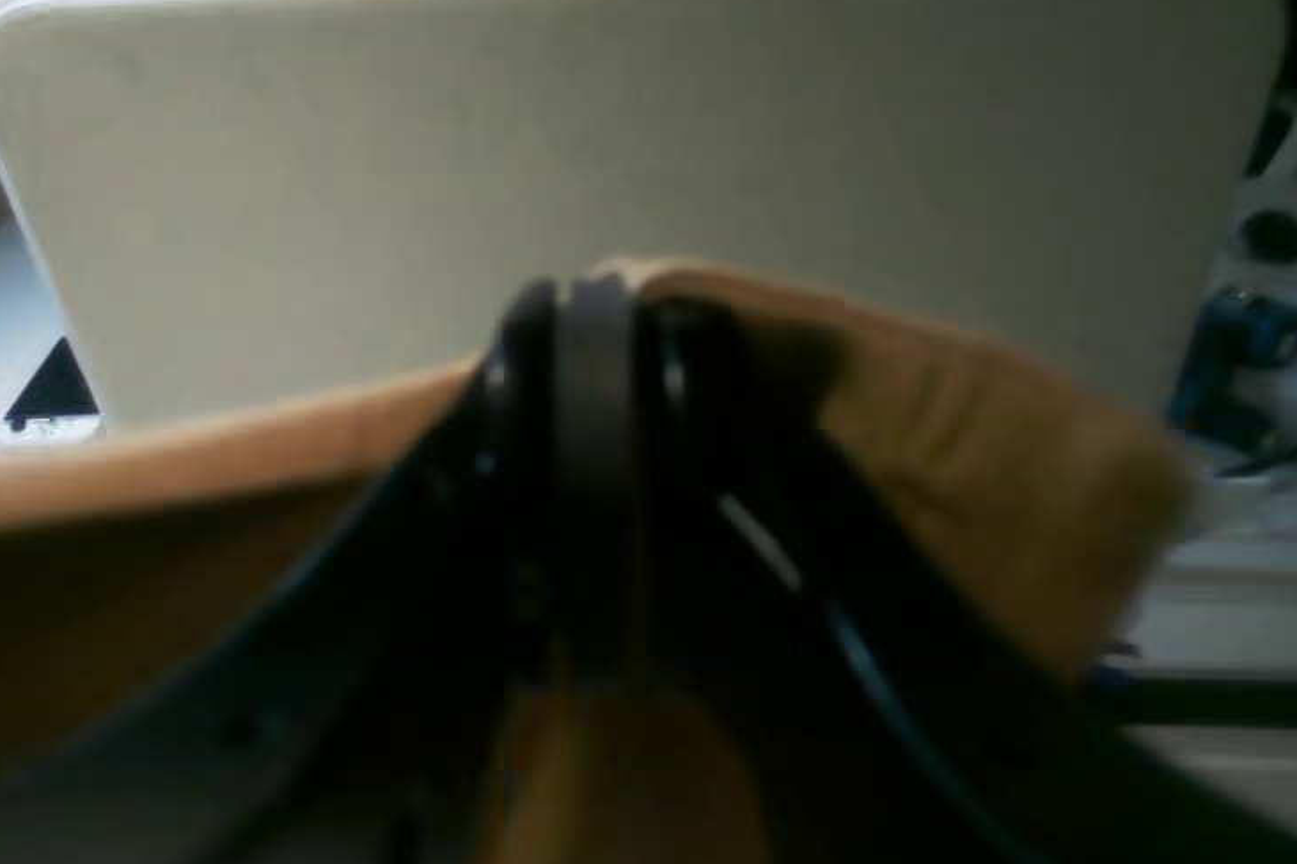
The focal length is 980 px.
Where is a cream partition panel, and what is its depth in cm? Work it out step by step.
Pixel: (637, 121)
Edges: (3, 186), (1240, 173)
Apparent size = √((1240 - 3)² + (186 - 173)²) = 1237 px
Real size ≈ 73.7 cm
Distance from the camera = focal length × real size / apparent size = 980 × 73.7 / 1237 = 58.4 cm
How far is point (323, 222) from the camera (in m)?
0.60
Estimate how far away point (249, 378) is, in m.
0.67
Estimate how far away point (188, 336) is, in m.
0.65
